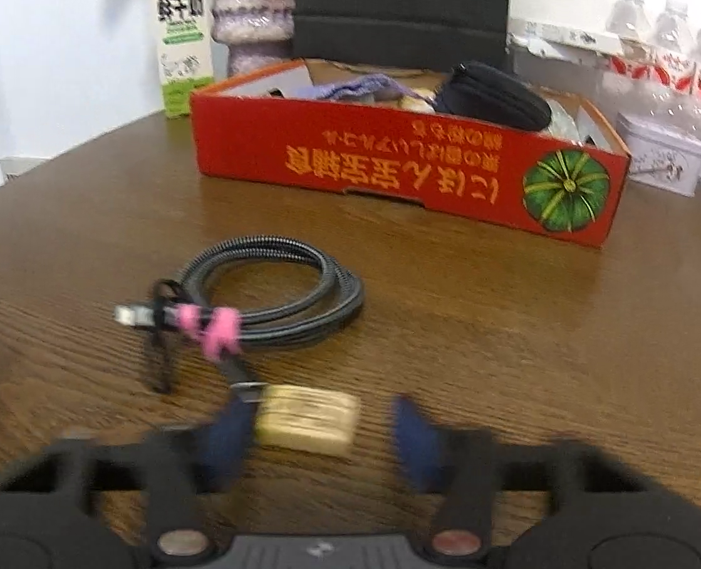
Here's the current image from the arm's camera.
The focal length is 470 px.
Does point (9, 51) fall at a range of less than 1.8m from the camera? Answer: yes
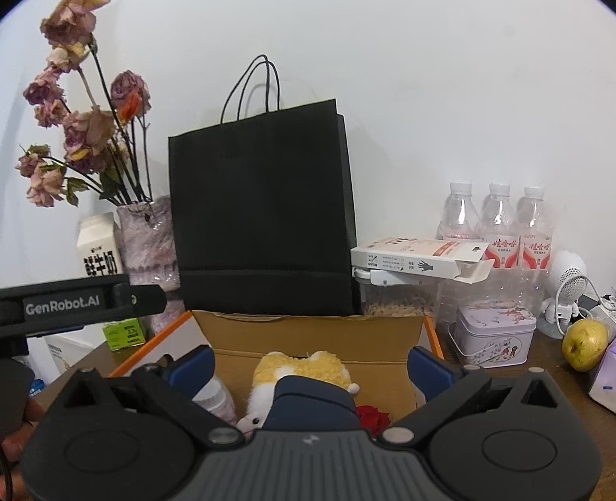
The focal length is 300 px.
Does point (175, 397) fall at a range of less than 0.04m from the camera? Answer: no
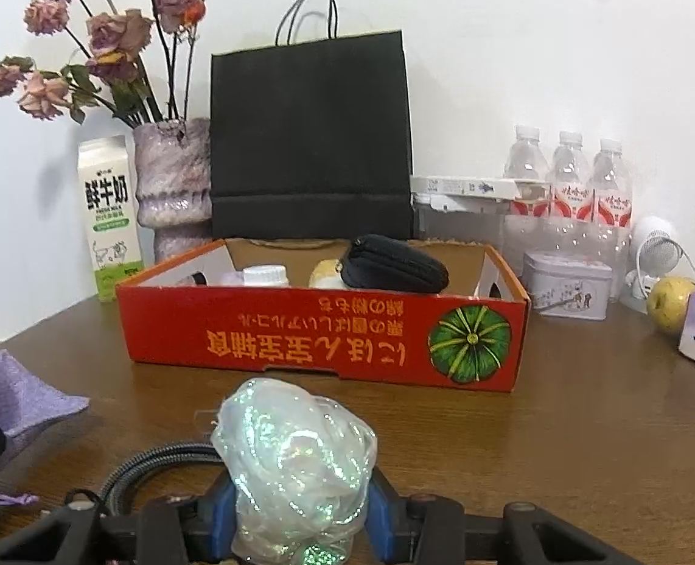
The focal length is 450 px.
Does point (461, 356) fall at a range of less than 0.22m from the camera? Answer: no
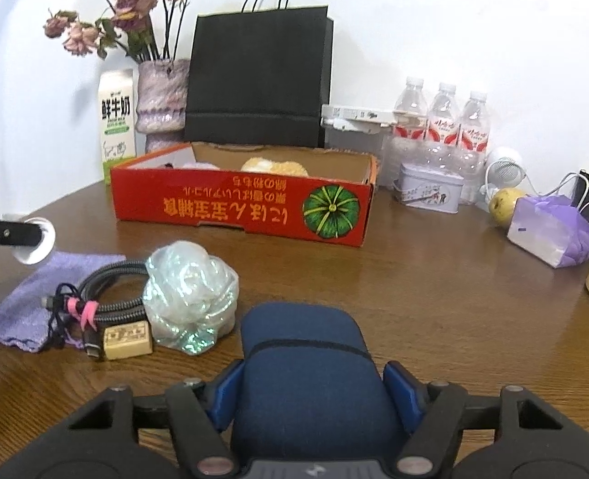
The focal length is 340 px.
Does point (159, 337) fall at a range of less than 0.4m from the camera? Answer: yes
